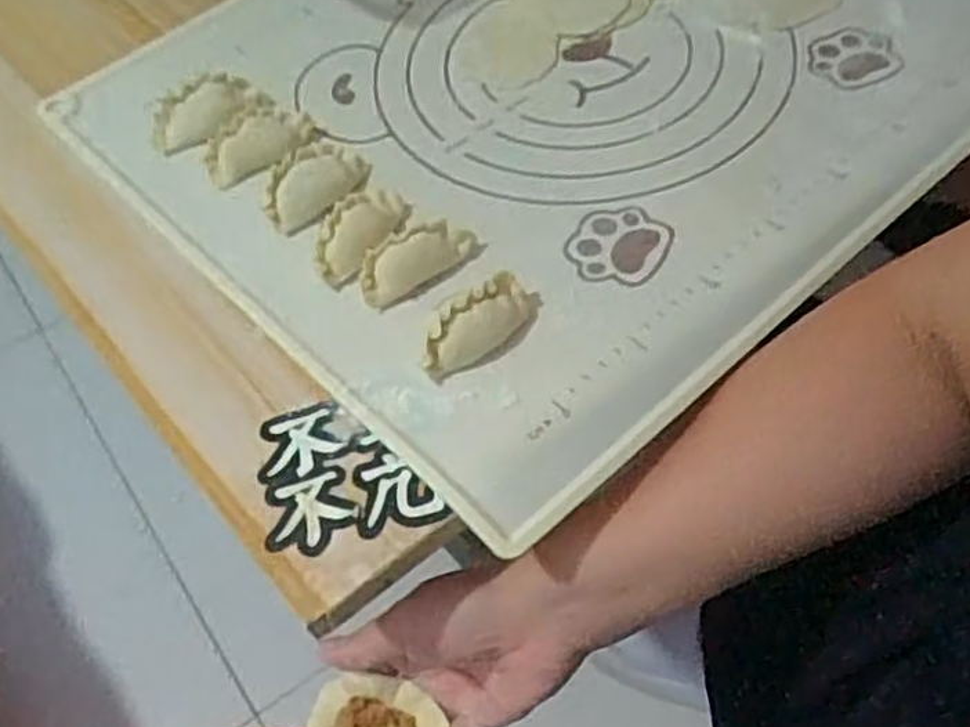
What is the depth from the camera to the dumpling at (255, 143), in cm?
48.5
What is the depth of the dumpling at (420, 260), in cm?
43.6
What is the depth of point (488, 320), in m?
0.399
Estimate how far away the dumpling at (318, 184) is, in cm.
46.6
